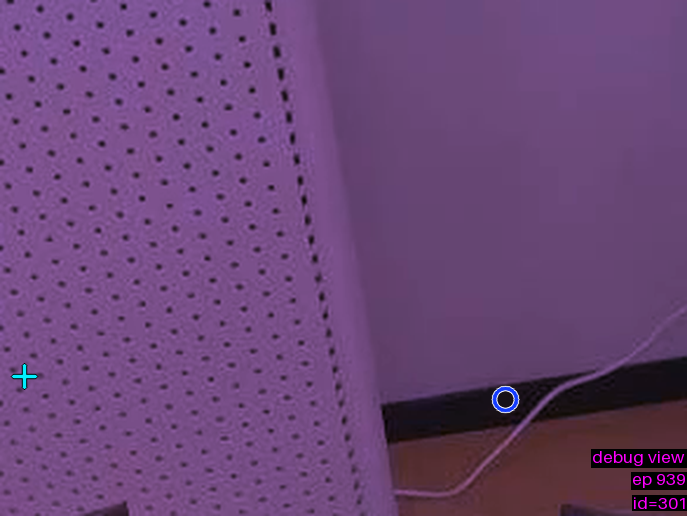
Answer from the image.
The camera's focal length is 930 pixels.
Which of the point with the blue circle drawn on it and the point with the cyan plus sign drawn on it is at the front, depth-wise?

the point with the cyan plus sign drawn on it

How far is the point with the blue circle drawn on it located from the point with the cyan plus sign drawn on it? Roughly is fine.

75 cm

